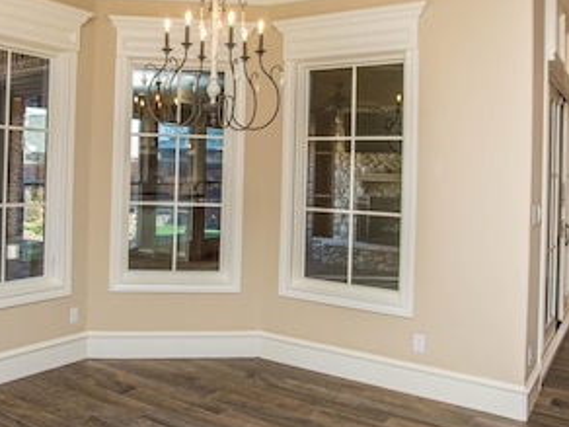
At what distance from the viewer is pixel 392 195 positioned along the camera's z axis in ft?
14.6

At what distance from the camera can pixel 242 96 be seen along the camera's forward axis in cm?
463

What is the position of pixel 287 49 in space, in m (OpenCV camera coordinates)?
(0.01, -1.21, 4.58)

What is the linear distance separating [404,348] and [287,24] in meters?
2.37

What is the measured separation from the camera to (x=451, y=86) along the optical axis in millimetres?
4154

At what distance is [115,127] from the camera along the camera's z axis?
4.33 metres

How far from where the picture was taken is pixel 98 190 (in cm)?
433

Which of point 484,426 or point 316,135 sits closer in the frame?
point 484,426

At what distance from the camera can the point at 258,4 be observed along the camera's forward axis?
460 cm

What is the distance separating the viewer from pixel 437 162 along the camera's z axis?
167 inches

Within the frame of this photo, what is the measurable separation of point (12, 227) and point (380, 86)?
2676 mm

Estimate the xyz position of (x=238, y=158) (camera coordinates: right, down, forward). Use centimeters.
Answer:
(-36, -42, 472)

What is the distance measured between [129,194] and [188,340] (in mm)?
1167

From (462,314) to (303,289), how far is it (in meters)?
1.07

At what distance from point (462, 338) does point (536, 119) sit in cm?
141

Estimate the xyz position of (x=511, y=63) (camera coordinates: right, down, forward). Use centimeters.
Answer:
(132, -91, 396)

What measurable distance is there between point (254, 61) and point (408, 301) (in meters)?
1.99

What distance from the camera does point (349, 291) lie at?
179 inches

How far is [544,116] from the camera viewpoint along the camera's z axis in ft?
14.2
